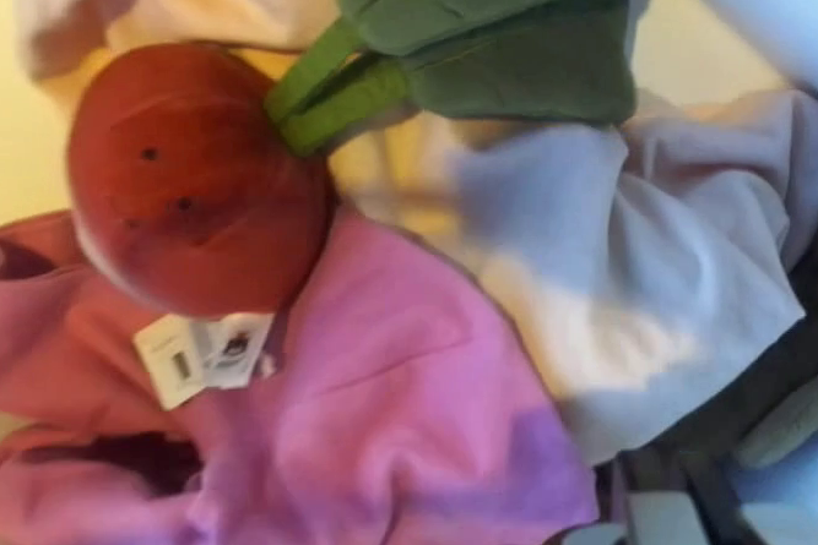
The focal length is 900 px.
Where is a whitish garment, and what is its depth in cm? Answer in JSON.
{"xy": [626, 261], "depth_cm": 26.6}
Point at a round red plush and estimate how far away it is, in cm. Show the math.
Location: (196, 187)
Opposite edges: (187, 44), (215, 319)
Size in pixels = √((215 - 187)² + (319 - 44)²) = 276 px
Real size ≈ 7.8 cm
Depth = focal length × real size / size in pixels = 900 × 7.8 / 276 = 25.4 cm
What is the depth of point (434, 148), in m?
0.28
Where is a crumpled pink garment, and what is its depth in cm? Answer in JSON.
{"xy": [405, 431], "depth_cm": 27.0}
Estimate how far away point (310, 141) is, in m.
0.26
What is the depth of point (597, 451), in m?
0.28
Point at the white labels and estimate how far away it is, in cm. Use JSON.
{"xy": [202, 359], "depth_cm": 30.1}
